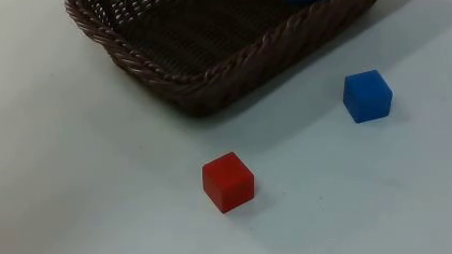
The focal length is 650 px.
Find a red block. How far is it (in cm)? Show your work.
Pixel: (228, 182)
Edges: (216, 159), (240, 205)
Size in pixels = sqrt((240 - 216)^2 + (205 - 159)^2) = 52 px
True size ≈ 3.9 cm
Distance = focal length * true size / size in pixels = 650 * 3.9 / 52 = 48.8 cm
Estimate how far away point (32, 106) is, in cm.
60.3
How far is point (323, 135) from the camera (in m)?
0.542
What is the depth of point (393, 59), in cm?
59.5
